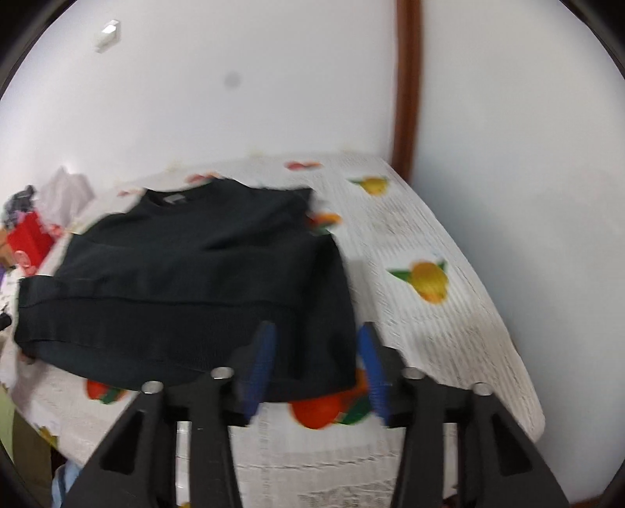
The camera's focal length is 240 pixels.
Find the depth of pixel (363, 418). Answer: 162 millimetres
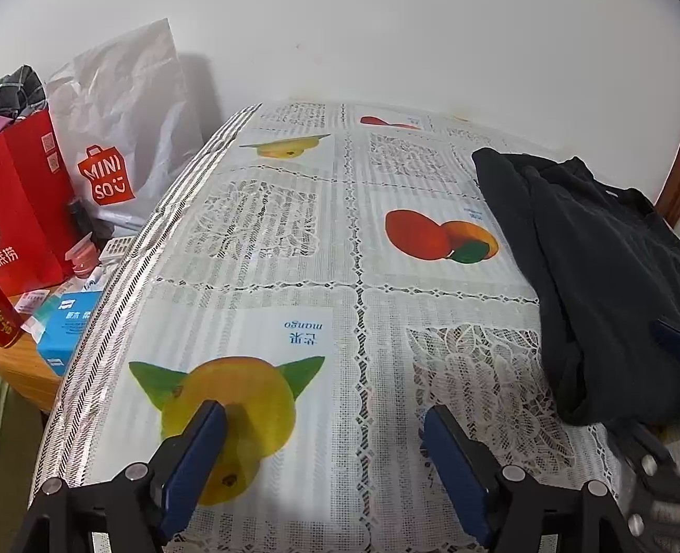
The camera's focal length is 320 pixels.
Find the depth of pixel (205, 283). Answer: 158 millimetres
